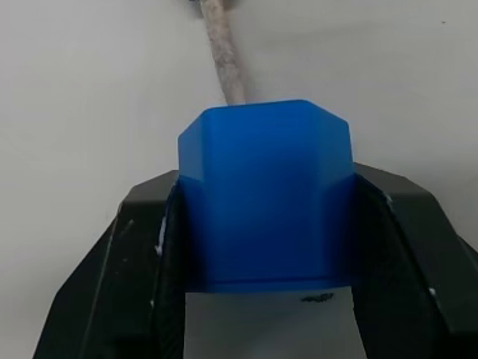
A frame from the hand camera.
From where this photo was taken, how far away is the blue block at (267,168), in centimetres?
7.7 cm.
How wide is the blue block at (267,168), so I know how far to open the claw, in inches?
1.1 in.
